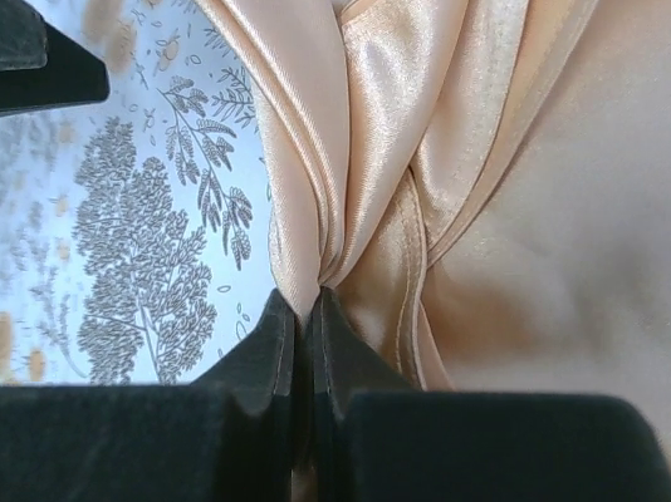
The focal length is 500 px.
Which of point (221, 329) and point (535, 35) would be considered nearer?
point (535, 35)

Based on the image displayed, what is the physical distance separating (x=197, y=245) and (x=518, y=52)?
0.465 feet

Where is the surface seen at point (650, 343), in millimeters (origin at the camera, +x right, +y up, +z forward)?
(71, -21, 114)

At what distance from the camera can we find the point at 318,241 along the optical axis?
0.417 ft

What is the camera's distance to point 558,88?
12.5cm

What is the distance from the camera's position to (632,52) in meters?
0.117

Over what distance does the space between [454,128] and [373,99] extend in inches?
0.90

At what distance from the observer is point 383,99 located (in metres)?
0.133

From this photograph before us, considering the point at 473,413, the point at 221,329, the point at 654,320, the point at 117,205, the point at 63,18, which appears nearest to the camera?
the point at 473,413

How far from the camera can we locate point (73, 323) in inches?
10.23

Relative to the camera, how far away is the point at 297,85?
0.128 m

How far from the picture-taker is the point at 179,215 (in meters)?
0.218

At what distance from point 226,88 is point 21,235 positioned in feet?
0.648

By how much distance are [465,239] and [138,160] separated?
0.176 m

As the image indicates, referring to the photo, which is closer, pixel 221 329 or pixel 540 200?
pixel 540 200

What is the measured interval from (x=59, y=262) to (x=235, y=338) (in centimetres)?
15.1

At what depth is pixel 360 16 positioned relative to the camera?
139 mm

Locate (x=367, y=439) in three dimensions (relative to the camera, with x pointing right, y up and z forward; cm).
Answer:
(0.2, -1.2, 3.3)

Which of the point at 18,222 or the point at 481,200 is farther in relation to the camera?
the point at 18,222

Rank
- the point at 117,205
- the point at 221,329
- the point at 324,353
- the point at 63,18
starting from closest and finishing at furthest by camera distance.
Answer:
the point at 324,353 < the point at 221,329 < the point at 117,205 < the point at 63,18

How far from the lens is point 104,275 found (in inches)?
9.75

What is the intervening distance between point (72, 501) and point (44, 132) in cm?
34.3

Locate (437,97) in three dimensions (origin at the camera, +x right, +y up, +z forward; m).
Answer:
(0.027, 0.041, 0.132)
